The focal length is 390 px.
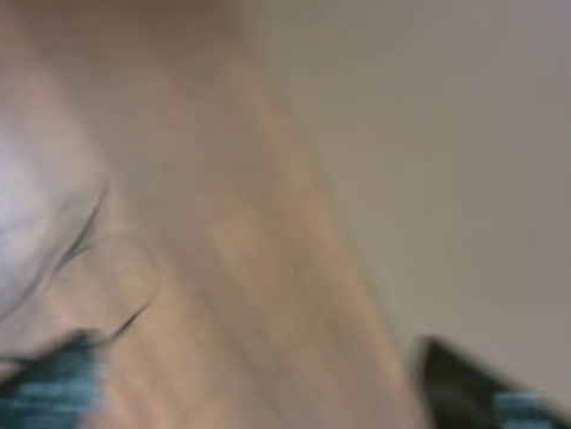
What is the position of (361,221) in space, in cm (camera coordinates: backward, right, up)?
(-56.5, 10.8, -0.9)

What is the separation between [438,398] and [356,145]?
45.8 cm

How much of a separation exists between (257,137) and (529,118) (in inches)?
11.87

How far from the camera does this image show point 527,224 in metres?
0.435

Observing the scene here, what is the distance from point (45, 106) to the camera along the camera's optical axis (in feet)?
1.088

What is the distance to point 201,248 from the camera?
0.414 meters

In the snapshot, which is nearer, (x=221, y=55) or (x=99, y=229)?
(x=99, y=229)

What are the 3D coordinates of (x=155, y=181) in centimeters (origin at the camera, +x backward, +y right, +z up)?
(-39.2, -13.5, 3.4)

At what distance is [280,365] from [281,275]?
4.16 inches

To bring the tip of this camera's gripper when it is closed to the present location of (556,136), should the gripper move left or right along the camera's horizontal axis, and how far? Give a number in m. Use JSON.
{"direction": "right", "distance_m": 0.268}

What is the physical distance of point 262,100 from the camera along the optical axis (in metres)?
0.529

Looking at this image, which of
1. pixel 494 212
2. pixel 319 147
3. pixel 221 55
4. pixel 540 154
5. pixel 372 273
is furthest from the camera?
pixel 372 273

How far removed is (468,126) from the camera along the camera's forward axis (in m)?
0.427

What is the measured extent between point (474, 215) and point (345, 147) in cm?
17.9

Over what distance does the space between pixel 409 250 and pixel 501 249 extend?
0.367 feet

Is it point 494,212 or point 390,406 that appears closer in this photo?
point 494,212

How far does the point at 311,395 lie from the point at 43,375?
1.523 ft

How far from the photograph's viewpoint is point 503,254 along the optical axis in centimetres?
46.5

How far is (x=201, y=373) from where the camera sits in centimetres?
38.4

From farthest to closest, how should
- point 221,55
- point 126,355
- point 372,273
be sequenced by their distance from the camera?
point 372,273 > point 221,55 > point 126,355

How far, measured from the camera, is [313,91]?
517mm

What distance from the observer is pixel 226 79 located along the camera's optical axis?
492mm

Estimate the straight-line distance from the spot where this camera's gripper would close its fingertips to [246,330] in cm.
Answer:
35.4

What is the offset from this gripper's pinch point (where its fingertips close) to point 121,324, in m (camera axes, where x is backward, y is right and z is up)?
(-0.244, -0.141, -0.066)

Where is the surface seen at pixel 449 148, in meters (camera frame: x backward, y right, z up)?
(-0.449, 0.185, 0.075)

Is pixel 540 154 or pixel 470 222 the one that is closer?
pixel 540 154

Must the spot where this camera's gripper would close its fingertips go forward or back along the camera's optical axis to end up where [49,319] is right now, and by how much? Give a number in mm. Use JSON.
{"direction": "forward", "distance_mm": 205}
